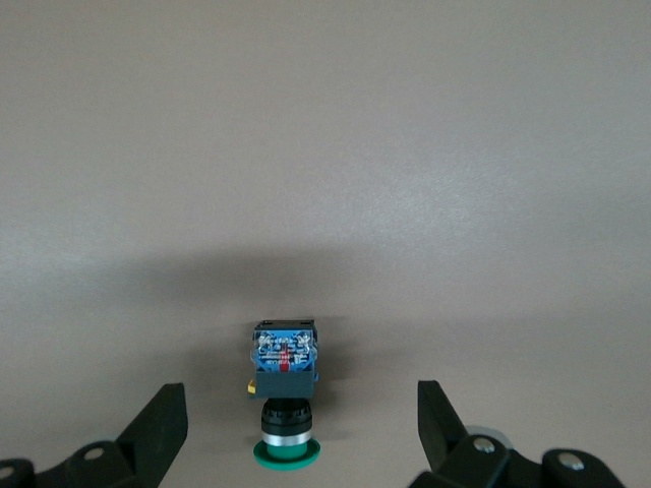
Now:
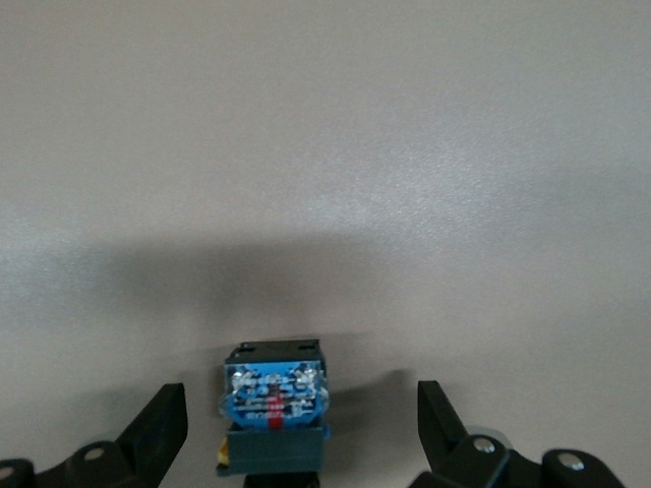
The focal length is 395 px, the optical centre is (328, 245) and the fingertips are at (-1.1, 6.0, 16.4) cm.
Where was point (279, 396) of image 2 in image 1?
[287, 351]
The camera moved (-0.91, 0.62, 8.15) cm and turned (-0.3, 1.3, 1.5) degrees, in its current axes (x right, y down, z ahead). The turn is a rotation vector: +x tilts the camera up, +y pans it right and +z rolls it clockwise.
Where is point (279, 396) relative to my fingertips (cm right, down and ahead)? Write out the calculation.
In image 1: (287, 351)
Lens distortion: small
Without the rotation = (287, 351) rotated by (0.3, -1.3, -1.5) degrees = (281, 350)
Shift in y = 350 - 396 = -46 px
Pixels from centre = 350 - 245 = 105 px
Depth = (focal length * move down - pixels from centre * move ahead) / shift = (395 * 0.62 - 105 * 8.15) / (-46) = (244.9 - 855.75) / (-46) = -610.85 / (-46) = 13.3 cm
Right of the camera = (x - centre x) * depth / focal length = (279 - 328) * 13.3 / 395 = -1.6 cm
Down from the camera = (y - centre y) * depth / focal length = (396 - 245) * 13.3 / 395 = 5.1 cm
Offset = (right, down, depth) - fingertips = (-1.6, 5.1, 13.3) - (-1.1, 6.0, 16.4) = (-0.5, -0.9, -3.1) cm
Between the fingers? maybe
